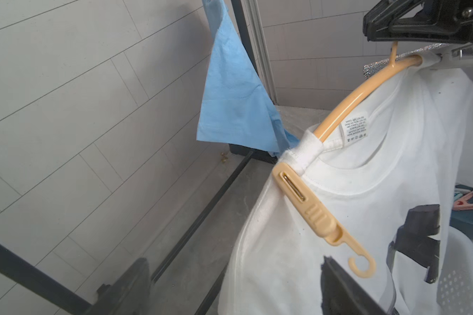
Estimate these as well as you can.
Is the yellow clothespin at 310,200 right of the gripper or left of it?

right

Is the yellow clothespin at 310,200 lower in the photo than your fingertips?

no

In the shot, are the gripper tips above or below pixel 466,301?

above

